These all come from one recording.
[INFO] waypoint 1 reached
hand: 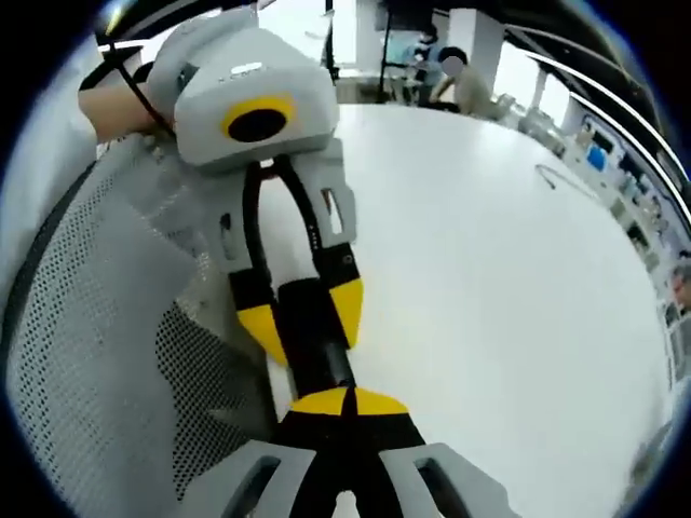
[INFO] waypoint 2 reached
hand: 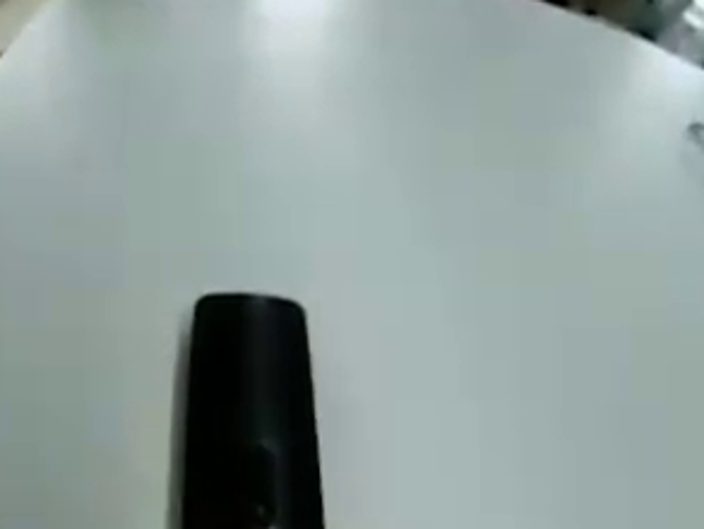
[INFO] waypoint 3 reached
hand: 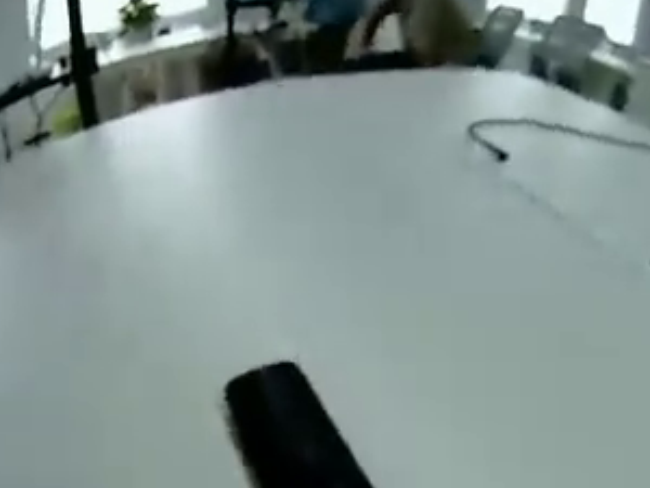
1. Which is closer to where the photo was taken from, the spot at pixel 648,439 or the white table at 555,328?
the spot at pixel 648,439
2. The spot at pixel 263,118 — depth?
0.581 meters
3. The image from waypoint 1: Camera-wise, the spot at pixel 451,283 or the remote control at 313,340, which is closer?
the remote control at 313,340
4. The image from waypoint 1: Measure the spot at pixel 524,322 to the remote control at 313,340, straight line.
0.191 meters
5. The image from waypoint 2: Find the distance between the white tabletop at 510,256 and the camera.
0.223 meters
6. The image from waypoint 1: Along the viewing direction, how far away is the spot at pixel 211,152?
0.073 meters
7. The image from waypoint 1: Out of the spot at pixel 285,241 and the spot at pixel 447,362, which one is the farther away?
the spot at pixel 285,241
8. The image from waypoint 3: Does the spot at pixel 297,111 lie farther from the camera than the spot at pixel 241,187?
yes
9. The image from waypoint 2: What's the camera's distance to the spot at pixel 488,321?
0.193 meters
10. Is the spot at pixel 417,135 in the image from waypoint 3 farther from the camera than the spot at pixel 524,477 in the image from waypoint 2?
yes
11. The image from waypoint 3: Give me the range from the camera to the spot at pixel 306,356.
0.223 meters
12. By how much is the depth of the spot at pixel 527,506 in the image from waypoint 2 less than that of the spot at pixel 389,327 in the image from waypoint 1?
0.023 meters
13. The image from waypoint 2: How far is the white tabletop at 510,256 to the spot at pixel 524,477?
0.104 meters
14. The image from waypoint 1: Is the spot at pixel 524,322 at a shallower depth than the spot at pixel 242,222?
no
